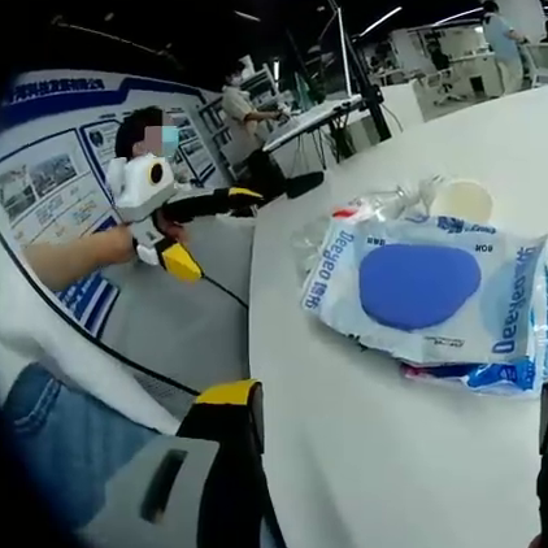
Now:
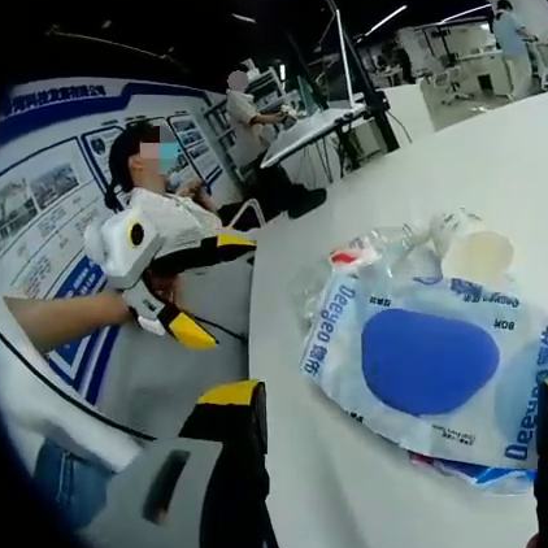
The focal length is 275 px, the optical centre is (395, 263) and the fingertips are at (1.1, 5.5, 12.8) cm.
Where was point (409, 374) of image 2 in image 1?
[402, 294]
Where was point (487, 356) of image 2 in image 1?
[470, 273]
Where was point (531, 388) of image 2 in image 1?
[511, 294]
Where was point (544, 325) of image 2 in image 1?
[519, 246]
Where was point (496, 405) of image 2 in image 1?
[482, 312]
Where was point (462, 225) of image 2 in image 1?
[447, 179]
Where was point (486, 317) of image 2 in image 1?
[468, 243]
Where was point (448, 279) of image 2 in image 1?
[435, 217]
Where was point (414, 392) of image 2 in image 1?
[407, 310]
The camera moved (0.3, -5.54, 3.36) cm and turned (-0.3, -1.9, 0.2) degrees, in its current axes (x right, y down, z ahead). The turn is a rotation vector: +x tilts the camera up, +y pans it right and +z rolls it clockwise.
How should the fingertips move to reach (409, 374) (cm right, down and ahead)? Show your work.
In image 1: (402, 294)
Lens distortion: too large to triangulate
Depth ≈ 18.3 cm
Right of the camera ≈ 1.0 cm
Down from the camera ≈ 7.8 cm
Offset = (right, down, depth) - fingertips = (1.0, 7.8, 18.3) - (1.1, 5.5, 12.8) = (-0.1, 2.3, 5.5) cm
Is that point where the fingertips would close? no
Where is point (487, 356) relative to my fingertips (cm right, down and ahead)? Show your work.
In image 1: (470, 273)
Lens distortion: too large to triangulate
Depth ≈ 16.5 cm
Right of the camera ≈ 6.0 cm
Down from the camera ≈ 6.0 cm
Offset = (right, down, depth) - fingertips = (6.0, 6.0, 16.5) - (1.1, 5.5, 12.8) = (4.9, 0.5, 3.7) cm
Is that point where the fingertips would close? no
